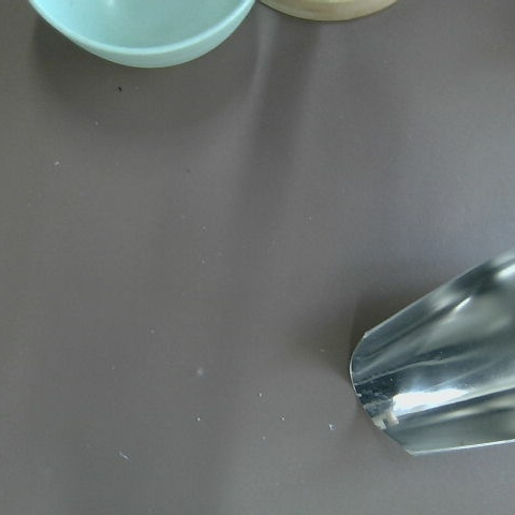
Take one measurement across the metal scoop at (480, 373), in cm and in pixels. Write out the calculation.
True size ≈ 9.3 cm
Edges: (466, 272), (490, 444)
Size in pixels = sqrt((490 - 466)^2 + (444 - 272)^2) = 174 px
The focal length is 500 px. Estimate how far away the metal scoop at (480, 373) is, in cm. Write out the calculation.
Distance from the camera = focal length * true size / size in pixels = 500 * 9.3 / 174 = 26.7 cm
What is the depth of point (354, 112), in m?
0.298
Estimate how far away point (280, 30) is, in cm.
30.2
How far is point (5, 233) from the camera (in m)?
0.293
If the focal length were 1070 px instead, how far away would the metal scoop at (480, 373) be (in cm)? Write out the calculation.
Distance from the camera = focal length * true size / size in pixels = 1070 * 9.3 / 174 = 57.2 cm
